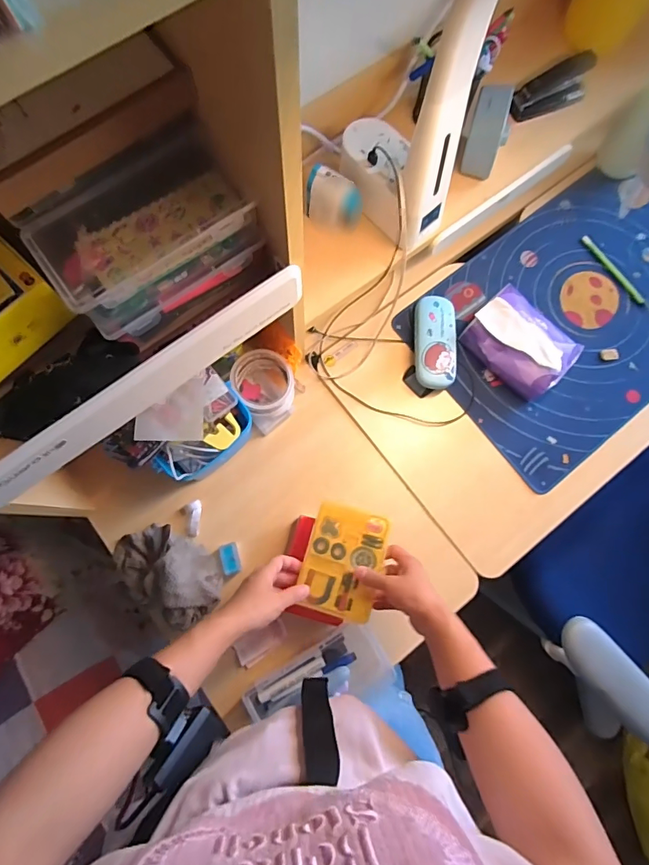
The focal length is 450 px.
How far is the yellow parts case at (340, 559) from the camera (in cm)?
59.2
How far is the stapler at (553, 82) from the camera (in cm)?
69.7
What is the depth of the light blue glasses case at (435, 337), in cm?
71.9
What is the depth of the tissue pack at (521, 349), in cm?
70.9
